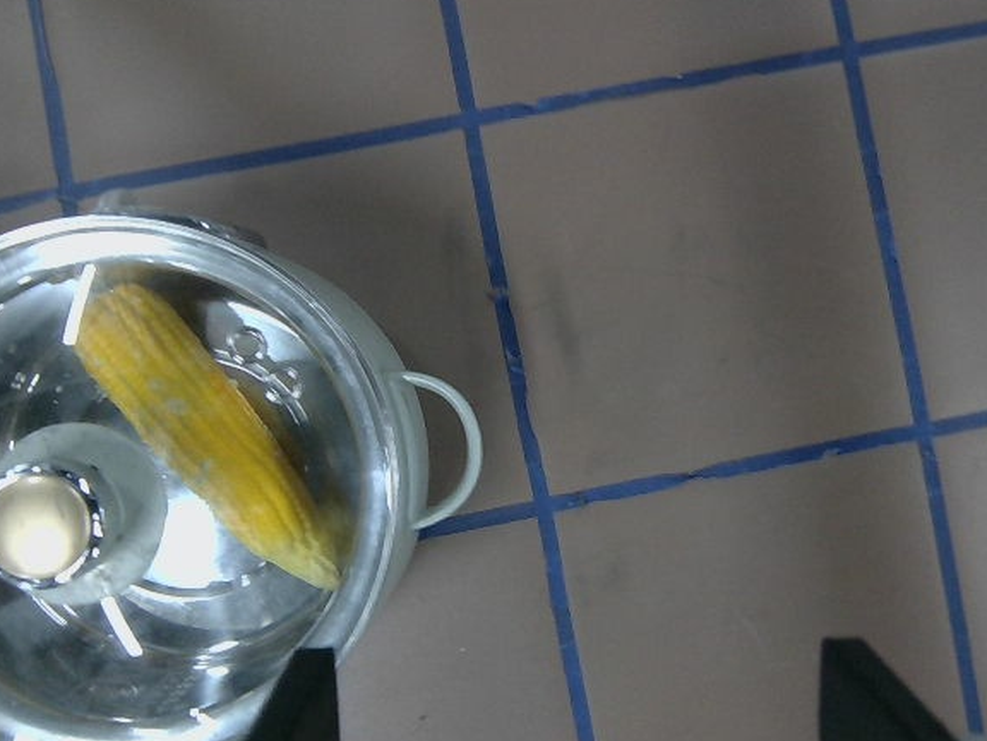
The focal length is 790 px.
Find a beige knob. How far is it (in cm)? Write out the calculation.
Location: (36, 522)
Opposite edges: (37, 474), (37, 580)
Apparent span = 580 - 474 = 106 px
True span ≈ 3.7 cm
Depth = focal length × true span / apparent span = 790 × 3.7 / 106 = 27.6 cm
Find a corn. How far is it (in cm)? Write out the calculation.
Location: (139, 350)
Opposite edges: (177, 472), (253, 409)
Apparent span = √((253 - 177)² + (472 - 409)²) = 99 px
True span ≈ 4.6 cm
Depth = focal length × true span / apparent span = 790 × 4.6 / 99 = 36.7 cm
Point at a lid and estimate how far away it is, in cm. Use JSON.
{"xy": [177, 462], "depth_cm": 37.8}
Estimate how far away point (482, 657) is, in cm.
47.3
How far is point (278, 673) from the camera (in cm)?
35.2
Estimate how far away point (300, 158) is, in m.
0.472
